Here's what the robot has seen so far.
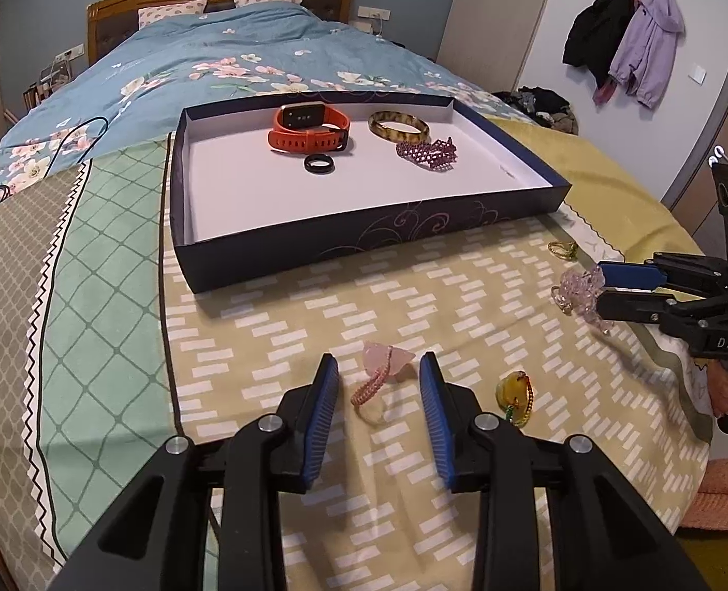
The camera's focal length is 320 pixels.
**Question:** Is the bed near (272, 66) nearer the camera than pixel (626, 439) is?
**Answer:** No.

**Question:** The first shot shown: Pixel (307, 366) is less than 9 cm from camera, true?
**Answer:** No.

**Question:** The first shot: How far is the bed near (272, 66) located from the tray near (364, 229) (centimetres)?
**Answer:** About 77.9 cm.

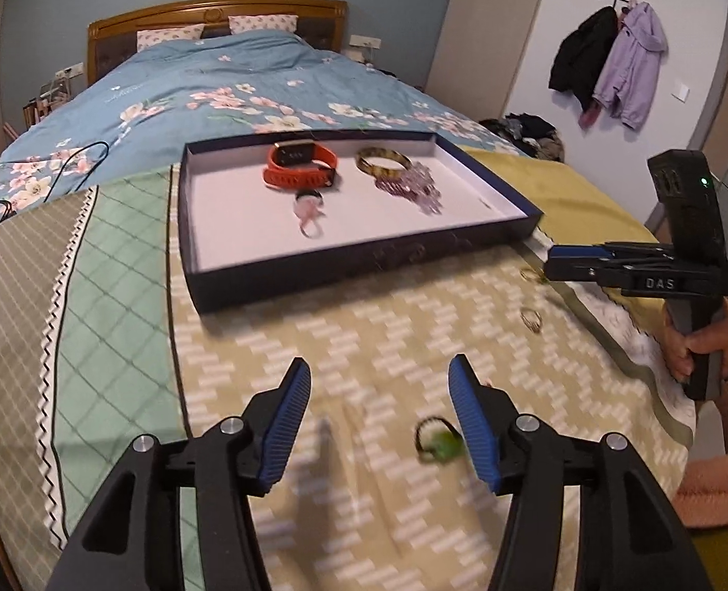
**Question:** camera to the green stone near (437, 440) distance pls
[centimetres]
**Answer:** About 14.1 cm.

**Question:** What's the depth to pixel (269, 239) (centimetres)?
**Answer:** About 21.6 cm.

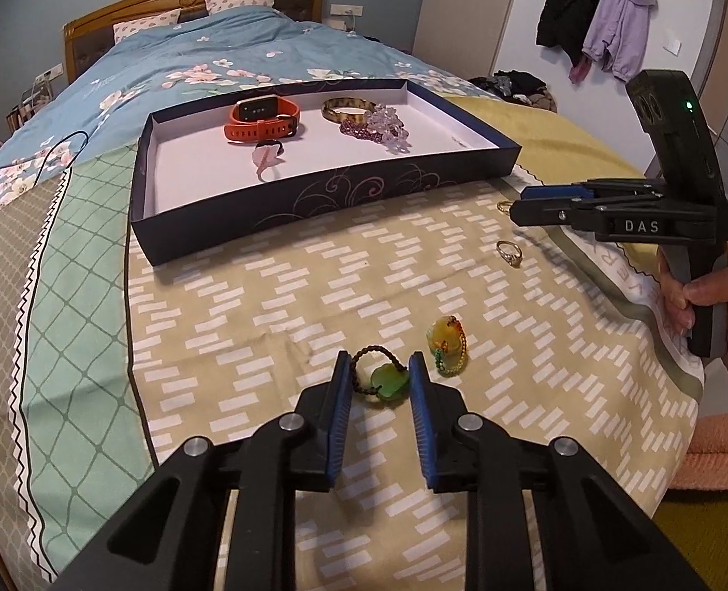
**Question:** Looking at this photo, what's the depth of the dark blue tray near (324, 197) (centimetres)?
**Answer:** About 18.1 cm.

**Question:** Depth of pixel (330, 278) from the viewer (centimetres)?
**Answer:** About 16.2 cm.

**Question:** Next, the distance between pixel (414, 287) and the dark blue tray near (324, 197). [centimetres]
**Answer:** About 7.5 cm.

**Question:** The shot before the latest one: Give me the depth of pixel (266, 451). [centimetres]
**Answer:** About 7.2 cm.

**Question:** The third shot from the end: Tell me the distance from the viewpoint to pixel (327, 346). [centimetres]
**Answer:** About 14.0 cm.

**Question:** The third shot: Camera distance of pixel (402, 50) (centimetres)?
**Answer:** About 209.3 cm.

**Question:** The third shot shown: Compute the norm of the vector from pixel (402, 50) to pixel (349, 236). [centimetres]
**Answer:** About 280.7 cm.

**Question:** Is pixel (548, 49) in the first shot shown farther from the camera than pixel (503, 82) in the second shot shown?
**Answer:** No.

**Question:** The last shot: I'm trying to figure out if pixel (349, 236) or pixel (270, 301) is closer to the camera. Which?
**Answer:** Pixel (270, 301).

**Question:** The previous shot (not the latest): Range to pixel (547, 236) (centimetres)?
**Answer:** About 30.1 cm.

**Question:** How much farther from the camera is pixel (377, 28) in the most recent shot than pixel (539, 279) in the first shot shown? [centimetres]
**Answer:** 166.9 cm.

